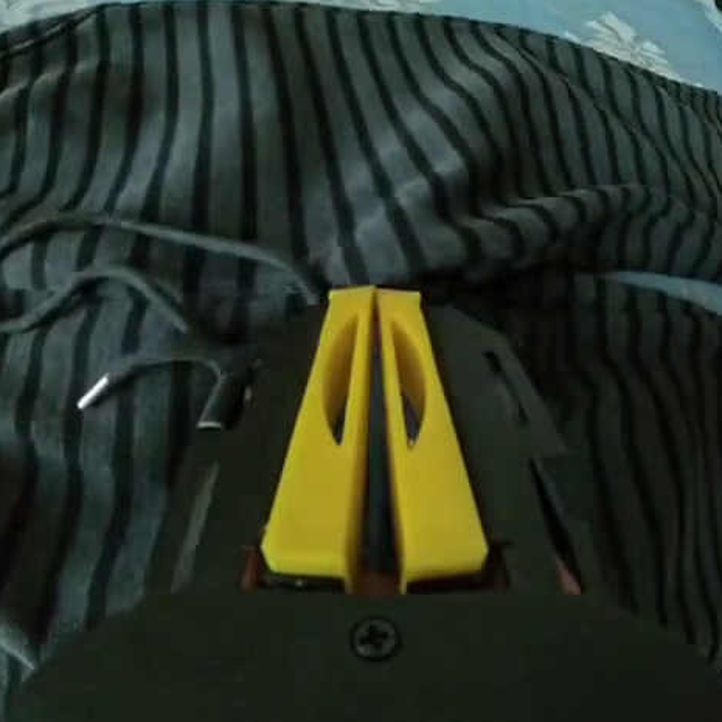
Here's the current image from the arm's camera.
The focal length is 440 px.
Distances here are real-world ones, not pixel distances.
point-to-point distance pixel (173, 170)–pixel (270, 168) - 6.2 centimeters
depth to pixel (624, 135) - 32.0 centimeters
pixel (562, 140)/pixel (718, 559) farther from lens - pixel (562, 140)
